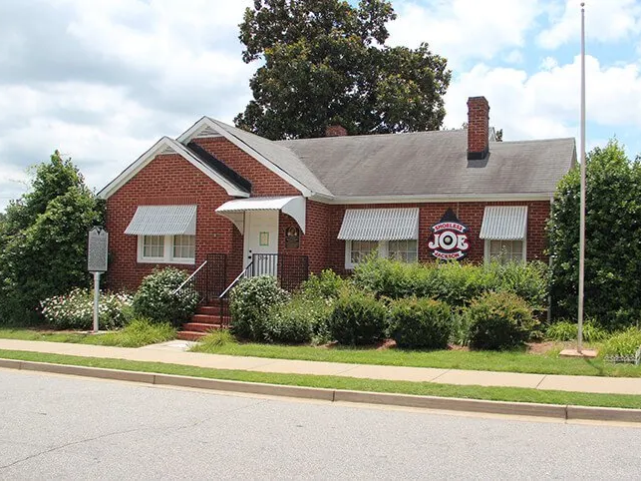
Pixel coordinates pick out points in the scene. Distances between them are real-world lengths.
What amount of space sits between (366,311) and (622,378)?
5.03 metres

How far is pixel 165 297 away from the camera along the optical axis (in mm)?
16039

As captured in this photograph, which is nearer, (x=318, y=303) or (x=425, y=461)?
(x=425, y=461)

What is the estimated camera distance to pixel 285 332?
47.3ft

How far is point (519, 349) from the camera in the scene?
12711 millimetres

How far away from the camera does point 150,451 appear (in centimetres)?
652

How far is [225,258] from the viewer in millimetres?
16979

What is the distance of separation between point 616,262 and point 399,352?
4.92 meters

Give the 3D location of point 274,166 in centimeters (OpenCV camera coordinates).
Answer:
(-118, -191, 1770)

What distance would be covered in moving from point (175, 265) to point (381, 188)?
19.1ft

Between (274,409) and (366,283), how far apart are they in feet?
22.8

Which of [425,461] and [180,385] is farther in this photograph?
[180,385]

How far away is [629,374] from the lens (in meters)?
10.2

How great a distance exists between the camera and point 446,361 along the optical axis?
11.6 m

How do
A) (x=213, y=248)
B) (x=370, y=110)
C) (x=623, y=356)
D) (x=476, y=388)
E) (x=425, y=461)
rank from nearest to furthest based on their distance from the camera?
(x=425, y=461)
(x=476, y=388)
(x=623, y=356)
(x=213, y=248)
(x=370, y=110)

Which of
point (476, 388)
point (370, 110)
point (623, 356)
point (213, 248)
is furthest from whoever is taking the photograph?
point (370, 110)

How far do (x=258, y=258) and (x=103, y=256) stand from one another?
381 cm

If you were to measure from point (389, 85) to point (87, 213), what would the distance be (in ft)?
63.0

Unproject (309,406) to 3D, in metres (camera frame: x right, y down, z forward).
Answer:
(-0.14, 2.16, 8.96)

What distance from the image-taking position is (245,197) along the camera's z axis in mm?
17715

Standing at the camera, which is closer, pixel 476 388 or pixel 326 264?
pixel 476 388

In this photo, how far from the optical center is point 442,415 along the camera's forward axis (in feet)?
27.5

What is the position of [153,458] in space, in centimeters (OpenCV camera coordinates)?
(-153, 199, 627)
